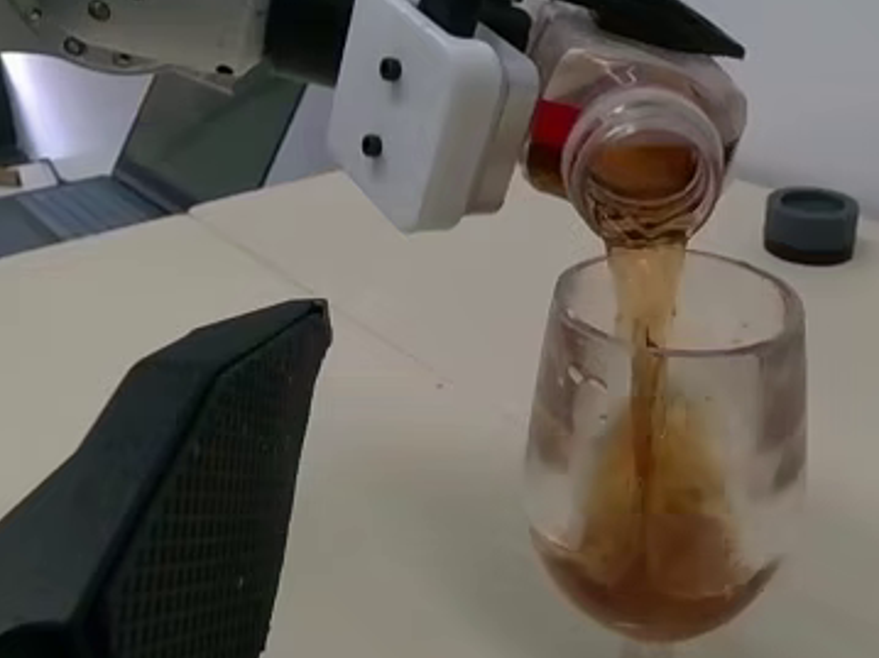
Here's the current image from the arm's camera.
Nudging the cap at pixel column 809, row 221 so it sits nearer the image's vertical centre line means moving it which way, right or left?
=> Left.
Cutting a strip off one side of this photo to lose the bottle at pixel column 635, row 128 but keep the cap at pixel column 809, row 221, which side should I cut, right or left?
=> Left.
